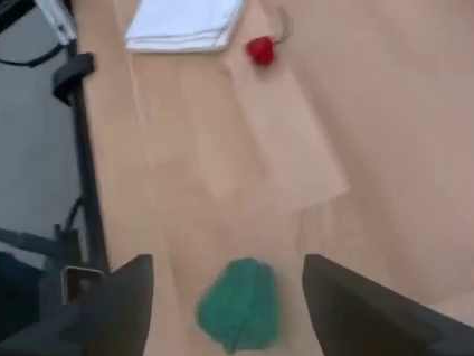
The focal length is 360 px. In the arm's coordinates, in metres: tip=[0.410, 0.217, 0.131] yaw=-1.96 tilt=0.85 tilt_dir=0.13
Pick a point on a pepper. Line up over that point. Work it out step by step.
Pepper: pixel (238, 305)
Going straight down, the gripper lands at: (326, 301)
Error right in the picture ≈ -0.041 m
Error up in the picture ≈ -0.004 m
Picture right, in the arm's axes = (cos(yaw), sin(yaw)) = (cos(-1.96), sin(-1.96)) = (-0.379, -0.925)
Picture up, in the arm's axes = (-sin(yaw), cos(yaw)) = (0.925, -0.379)
Move = error right · picture right + error up · picture up = -0.041 · (-0.379, -0.925) + (-0.004) · (0.925, -0.379) = (0.012, 0.039) m
Target = tip + move = (0.410, 0.217) + (0.012, 0.039) = (0.422, 0.256) m
Distance to move = √(0.012² + 0.039²) = 0.041 m
Lined up before moving (within 0.02 m)? 0.041 ≥ 0.02, so no
